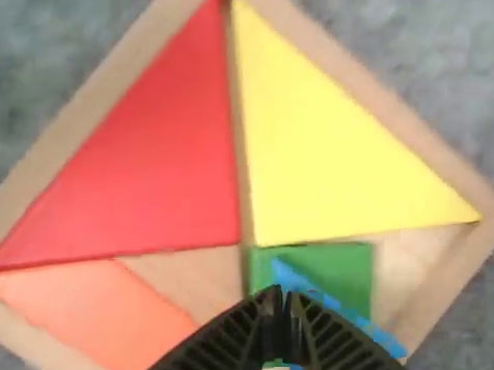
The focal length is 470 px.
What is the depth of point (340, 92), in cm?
13.7
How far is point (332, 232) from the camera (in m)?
0.138
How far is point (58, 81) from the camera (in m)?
0.133
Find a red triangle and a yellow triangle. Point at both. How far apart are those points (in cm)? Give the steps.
Red triangle: pixel (148, 185), depth ≈ 13.2 cm
Yellow triangle: pixel (331, 174), depth ≈ 13.8 cm
Gap across the image ≈ 5.1 cm
Depth gap = 13.8 − 13.2 = 0.6 cm
Total distance = √(gap across the image² + depth gap²) = √(5.1² + 0.6²) = 5.1 cm
